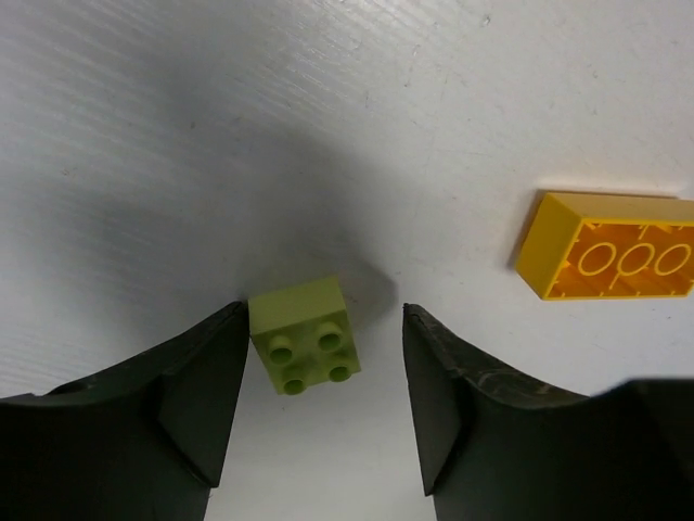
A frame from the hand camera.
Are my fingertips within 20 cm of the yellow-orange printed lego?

yep

